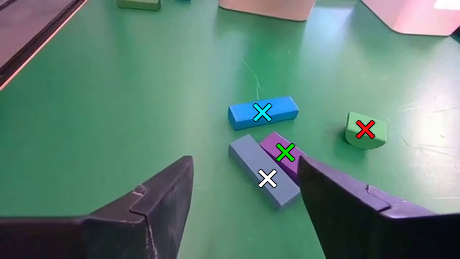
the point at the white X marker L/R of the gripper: right
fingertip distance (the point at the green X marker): 12 centimetres
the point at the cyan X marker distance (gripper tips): 15 centimetres
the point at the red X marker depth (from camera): 24 centimetres
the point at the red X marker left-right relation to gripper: right
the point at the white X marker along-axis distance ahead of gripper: 8 centimetres
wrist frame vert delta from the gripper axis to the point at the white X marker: down: 5 centimetres
